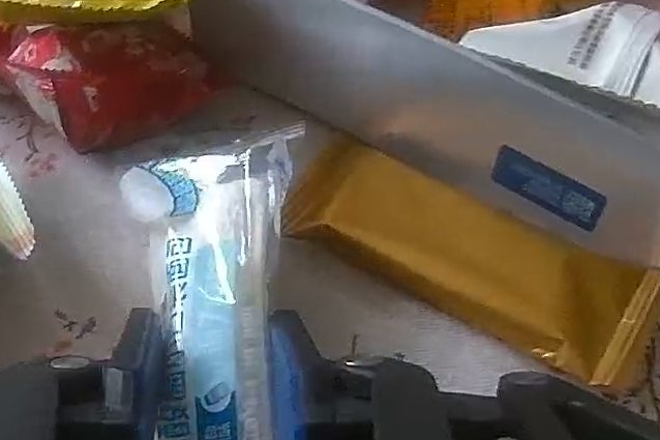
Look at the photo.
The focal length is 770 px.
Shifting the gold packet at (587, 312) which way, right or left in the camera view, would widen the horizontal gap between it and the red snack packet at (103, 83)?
right
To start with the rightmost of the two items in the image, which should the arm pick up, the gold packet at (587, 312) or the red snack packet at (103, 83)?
the gold packet
